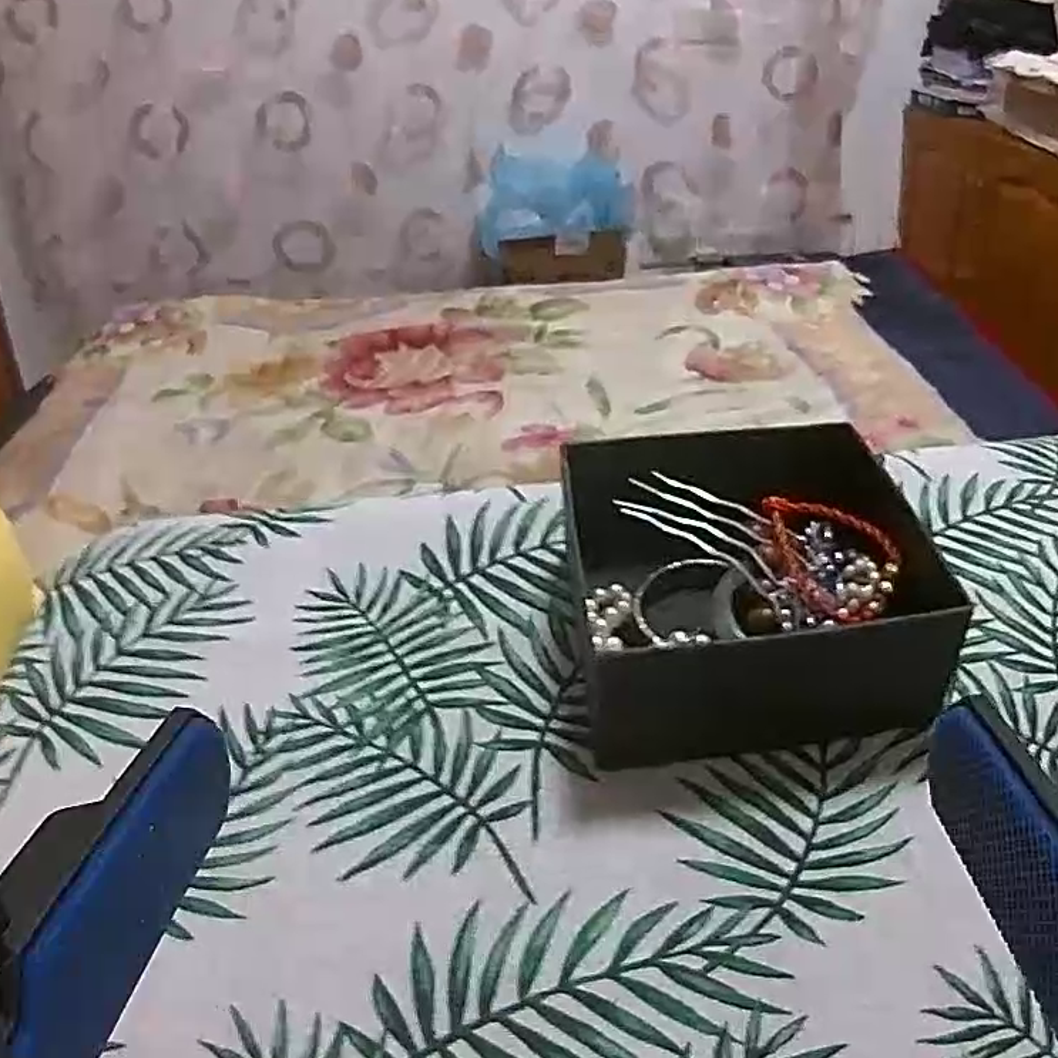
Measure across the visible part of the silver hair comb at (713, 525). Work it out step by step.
True size ≈ 6.2 cm
Edge pixels: (632, 486), (763, 549)
Size in pixels = √((763 - 632)² + (549 - 486)²) = 145 px
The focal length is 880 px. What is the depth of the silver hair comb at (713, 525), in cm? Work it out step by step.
Depth = focal length × true size / size in pixels = 880 × 6.2 / 145 = 37.6 cm
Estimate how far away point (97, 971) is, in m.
0.069
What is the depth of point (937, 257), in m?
2.143
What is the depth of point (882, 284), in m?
1.482
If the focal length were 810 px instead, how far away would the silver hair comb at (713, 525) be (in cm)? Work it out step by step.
Depth = focal length × true size / size in pixels = 810 × 6.2 / 145 = 34.6 cm
